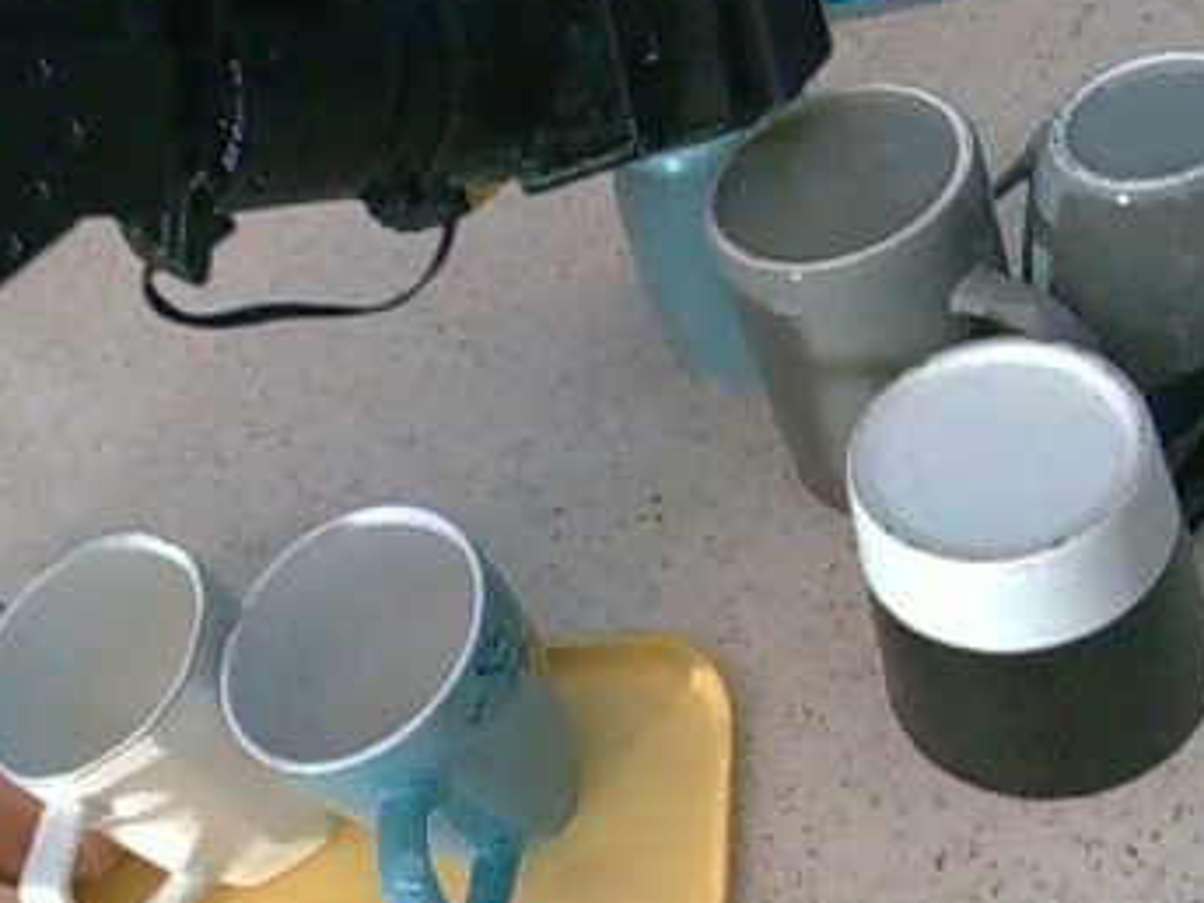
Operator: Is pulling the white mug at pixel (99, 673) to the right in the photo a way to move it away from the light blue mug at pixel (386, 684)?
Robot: No
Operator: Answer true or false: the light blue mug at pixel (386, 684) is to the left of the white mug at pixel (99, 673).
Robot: False
